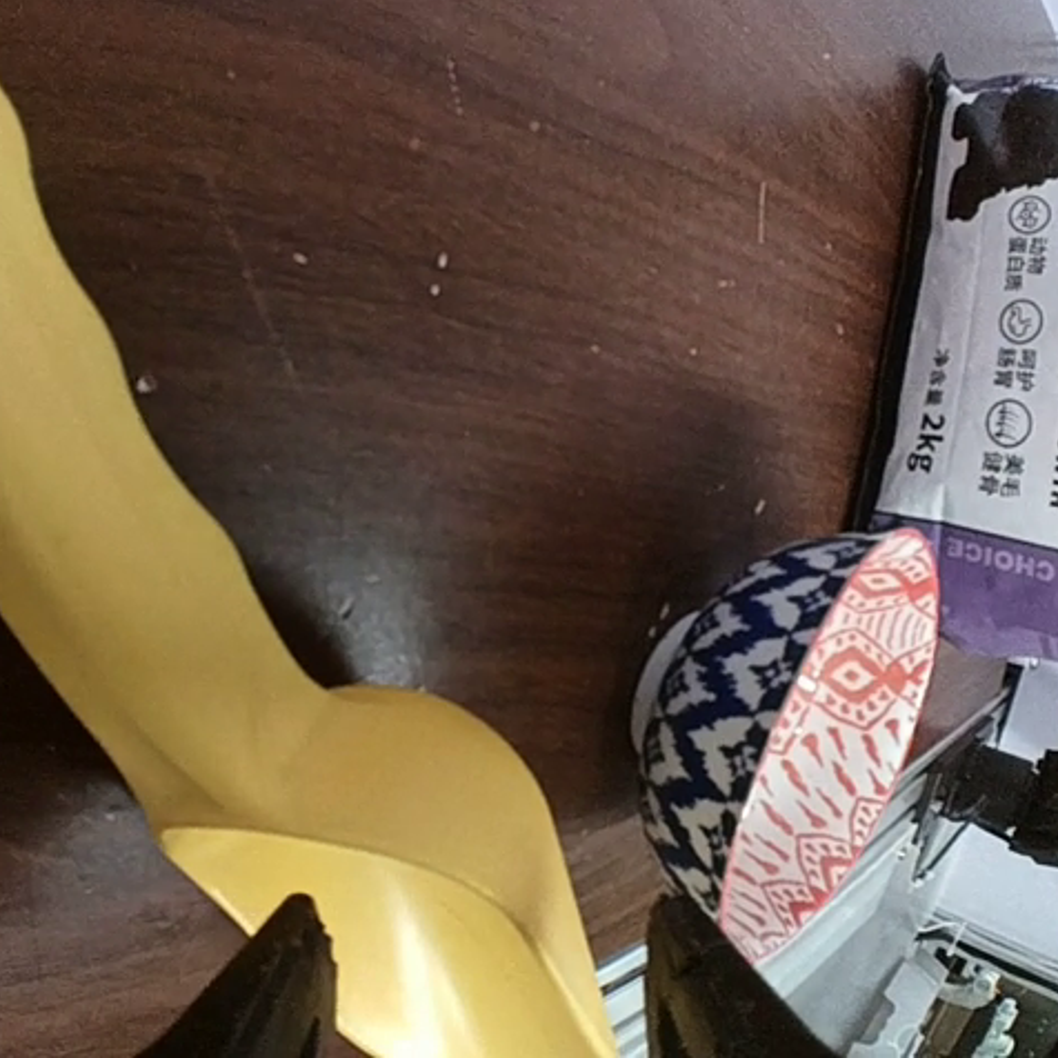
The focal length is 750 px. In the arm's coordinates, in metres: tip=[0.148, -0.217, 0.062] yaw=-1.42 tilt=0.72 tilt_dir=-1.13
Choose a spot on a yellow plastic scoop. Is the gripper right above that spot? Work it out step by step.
Yellow plastic scoop: pixel (372, 801)
Going straight down, the gripper lands at: (469, 917)
Error right in the picture: about -0.007 m
Error up in the picture: about 0.016 m
Picture right, in the arm's axes = (cos(yaw), sin(yaw)) = (cos(-1.42), sin(-1.42)) = (0.150, -0.989)
Picture up, in the arm's axes = (-sin(yaw), cos(yaw)) = (0.989, 0.150)
Move = error right * picture right + error up * picture up = -0.007 * (0.150, -0.989) + 0.016 * (0.989, 0.150) = (0.015, 0.009) m
Goal = tip + move = (0.148, -0.217) + (0.015, 0.009) = (0.163, -0.208) m
Length of the move = sqrt(0.015^2 + 0.009^2) = 0.017 m
Lined up (within 0.02 m)? 0.017 < 0.02, so yes
